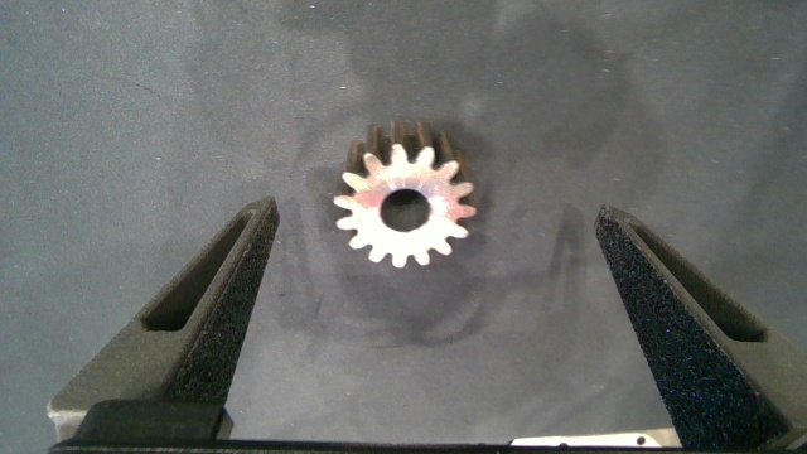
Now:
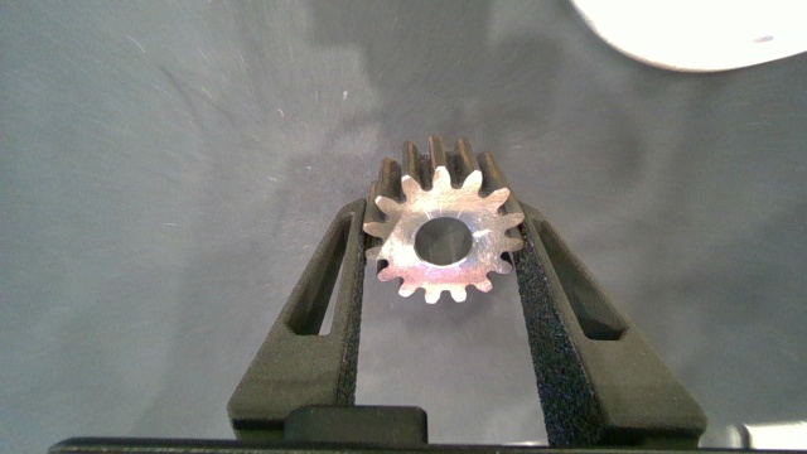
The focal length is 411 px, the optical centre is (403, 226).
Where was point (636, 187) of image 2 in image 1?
[733, 132]
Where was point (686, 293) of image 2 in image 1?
[764, 265]
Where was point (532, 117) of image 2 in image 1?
[626, 33]
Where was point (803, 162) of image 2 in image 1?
out of view
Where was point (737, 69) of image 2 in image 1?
out of view
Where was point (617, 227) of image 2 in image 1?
[701, 182]
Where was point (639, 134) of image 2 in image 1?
[752, 62]
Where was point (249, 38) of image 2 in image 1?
out of view
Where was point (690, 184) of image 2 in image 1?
[799, 131]
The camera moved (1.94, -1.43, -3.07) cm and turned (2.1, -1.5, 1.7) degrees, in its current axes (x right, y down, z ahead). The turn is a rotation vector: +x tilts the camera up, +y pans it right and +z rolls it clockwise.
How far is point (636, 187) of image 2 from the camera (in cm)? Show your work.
In image 1: (733, 132)
Lens distortion: small
Without the rotation = (733, 132) rotated by (-2.1, 1.5, -1.7) degrees = (745, 136)
Disparity in x = 745 - 636 = 109 px
Pixels from centre = 745 - 403 = 342 px
Depth = (focal length × move right - pixels from centre × move ahead) / disparity = (411 × 1.94 - 342 × (-3.07)) / 109 = (797.34 - (-1049.94)) / 109 = 1847.28 / 109 = 16.9 cm
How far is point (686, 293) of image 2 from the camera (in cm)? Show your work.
In image 1: (764, 265)
Lens distortion: small
Without the rotation = (764, 265) rotated by (-2.1, 1.5, -1.7) degrees = (786, 270)
Disparity in x = 786 - 686 = 100 px
Pixels from centre = 786 - 403 = 383 px
Depth = (focal length × move right - pixels from centre × move ahead) / disparity = (411 × 1.94 - 383 × (-3.07)) / 100 = (797.34 - (-1175.81)) / 100 = 1973.15 / 100 = 19.7 cm
